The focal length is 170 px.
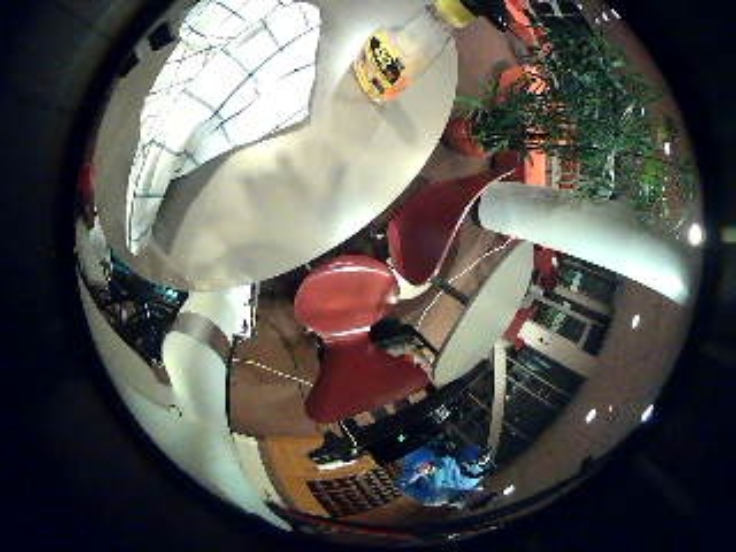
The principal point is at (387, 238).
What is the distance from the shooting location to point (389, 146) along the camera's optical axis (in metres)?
0.271

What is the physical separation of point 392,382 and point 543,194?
65.39 inches

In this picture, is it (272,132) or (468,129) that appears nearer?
(272,132)

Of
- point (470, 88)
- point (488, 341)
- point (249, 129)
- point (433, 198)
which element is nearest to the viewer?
point (249, 129)

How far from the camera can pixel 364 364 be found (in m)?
0.618

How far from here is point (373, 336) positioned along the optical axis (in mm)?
1295

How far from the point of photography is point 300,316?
651 mm

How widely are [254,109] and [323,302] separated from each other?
0.727 metres

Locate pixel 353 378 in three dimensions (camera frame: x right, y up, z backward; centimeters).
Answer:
(-15.6, -58.3, -54.4)

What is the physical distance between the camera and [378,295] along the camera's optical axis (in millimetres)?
809

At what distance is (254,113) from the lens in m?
0.145

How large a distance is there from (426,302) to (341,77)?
209.7 cm

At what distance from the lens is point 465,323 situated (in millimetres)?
637

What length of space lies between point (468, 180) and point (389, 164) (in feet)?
1.199

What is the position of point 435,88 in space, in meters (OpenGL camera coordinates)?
(0.089, 0.290, -0.283)

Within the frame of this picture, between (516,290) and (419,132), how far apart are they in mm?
1067

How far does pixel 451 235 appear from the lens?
400 millimetres

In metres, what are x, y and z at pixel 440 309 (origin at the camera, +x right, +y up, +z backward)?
(0.634, -1.029, -2.118)

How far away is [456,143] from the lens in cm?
119.0

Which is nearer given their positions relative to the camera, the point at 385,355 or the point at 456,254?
the point at 385,355

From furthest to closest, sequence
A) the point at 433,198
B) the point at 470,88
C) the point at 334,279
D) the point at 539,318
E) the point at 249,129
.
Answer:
the point at 539,318, the point at 470,88, the point at 334,279, the point at 433,198, the point at 249,129

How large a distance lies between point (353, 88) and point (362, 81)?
18 millimetres
